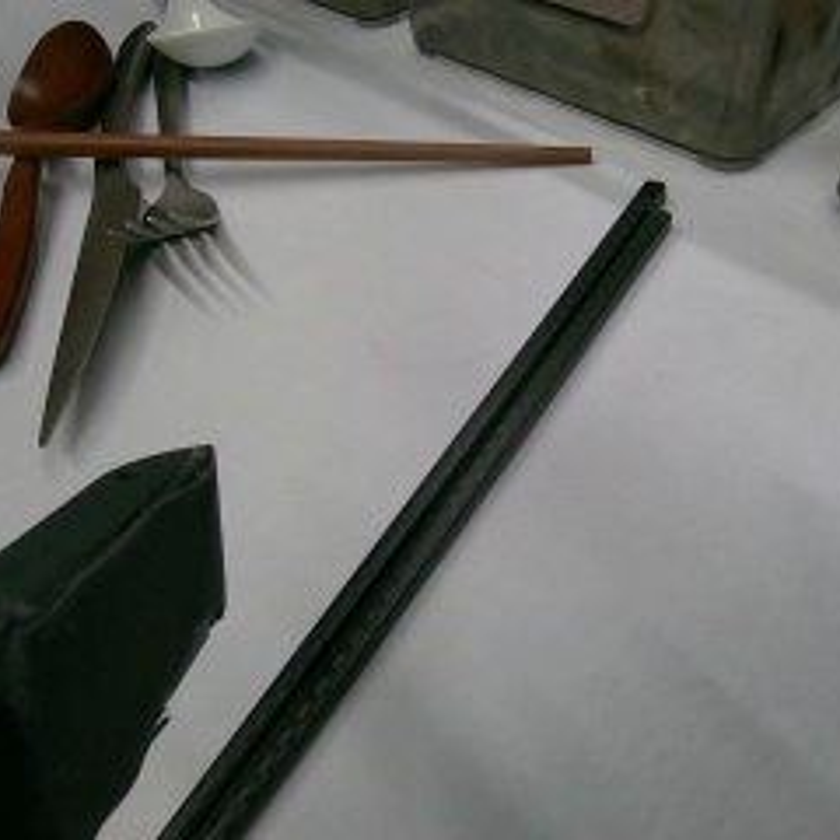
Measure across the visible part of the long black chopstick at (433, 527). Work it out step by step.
Physical size ≈ 1.2 cm
Edge pixels: (406, 507), (453, 542)
Apparent size = √((453 − 406)² + (542 − 507)²) = 59 px
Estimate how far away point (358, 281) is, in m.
0.204
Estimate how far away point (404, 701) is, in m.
0.129
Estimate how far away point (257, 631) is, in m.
0.141
